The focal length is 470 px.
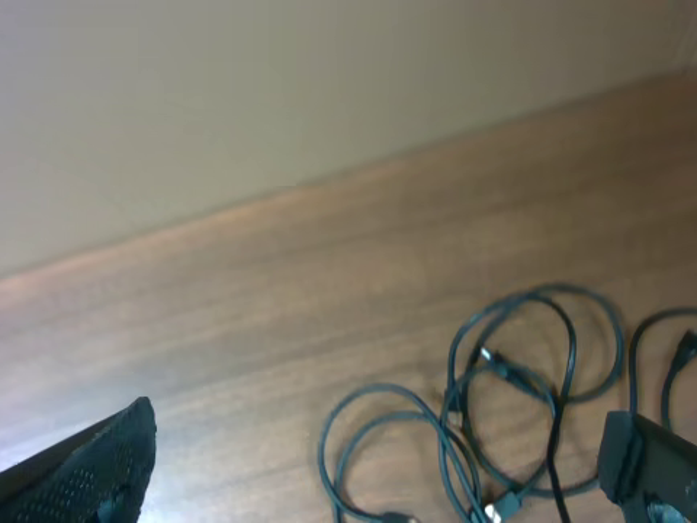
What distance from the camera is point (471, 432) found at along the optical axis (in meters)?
0.391

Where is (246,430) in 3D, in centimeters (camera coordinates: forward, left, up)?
(44.5, 9.4, -15.7)

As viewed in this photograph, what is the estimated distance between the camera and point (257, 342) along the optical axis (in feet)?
1.627

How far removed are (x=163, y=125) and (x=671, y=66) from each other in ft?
2.030

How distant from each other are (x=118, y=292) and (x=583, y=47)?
2.019 ft

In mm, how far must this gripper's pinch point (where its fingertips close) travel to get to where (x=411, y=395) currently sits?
298

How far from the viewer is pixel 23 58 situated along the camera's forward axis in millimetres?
433

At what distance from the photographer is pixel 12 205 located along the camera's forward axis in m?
0.555

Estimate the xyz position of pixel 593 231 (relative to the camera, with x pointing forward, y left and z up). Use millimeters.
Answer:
(479, -259, 32)

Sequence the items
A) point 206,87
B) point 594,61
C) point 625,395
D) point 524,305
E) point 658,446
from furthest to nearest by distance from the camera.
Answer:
point 594,61 > point 206,87 > point 524,305 > point 625,395 > point 658,446

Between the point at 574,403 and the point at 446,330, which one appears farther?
the point at 446,330

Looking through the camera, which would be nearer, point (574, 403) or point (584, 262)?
point (574, 403)

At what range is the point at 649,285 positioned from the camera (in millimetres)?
432

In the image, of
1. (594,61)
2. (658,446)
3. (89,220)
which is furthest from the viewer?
(89,220)

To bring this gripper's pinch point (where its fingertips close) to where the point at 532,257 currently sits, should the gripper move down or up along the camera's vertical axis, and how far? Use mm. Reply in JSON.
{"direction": "up", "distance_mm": 38}

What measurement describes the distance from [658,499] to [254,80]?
492mm

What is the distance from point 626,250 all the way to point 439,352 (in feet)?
0.720

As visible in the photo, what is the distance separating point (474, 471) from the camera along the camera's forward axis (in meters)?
0.372

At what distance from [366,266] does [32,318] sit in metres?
0.403

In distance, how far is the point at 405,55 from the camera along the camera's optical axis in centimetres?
49.4

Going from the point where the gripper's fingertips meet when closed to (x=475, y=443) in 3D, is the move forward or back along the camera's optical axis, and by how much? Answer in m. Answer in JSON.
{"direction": "forward", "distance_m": 0.291}

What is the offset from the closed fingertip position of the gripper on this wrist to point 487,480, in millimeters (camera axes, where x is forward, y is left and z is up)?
(279, -106, -143)

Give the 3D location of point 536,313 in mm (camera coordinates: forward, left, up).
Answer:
(443, -182, -50)

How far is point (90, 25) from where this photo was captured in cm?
42.0

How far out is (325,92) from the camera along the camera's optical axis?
0.513 m

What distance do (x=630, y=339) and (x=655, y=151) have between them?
9.76 inches

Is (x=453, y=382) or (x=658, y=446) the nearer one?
(x=658, y=446)
